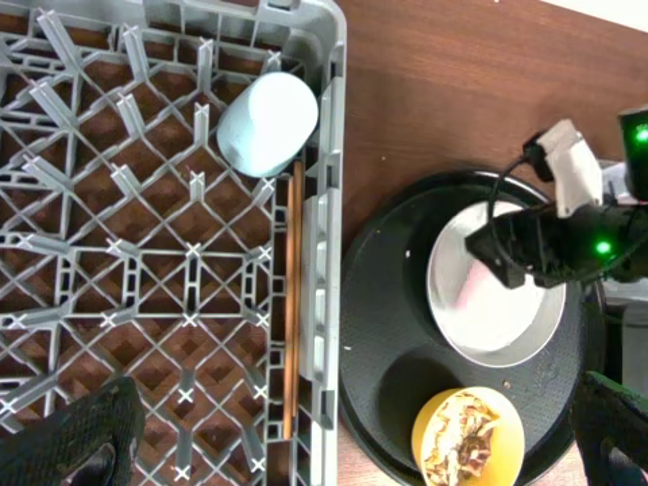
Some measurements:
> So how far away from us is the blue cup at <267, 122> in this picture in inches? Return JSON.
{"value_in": 13}
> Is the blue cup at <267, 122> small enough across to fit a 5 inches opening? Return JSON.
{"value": true}
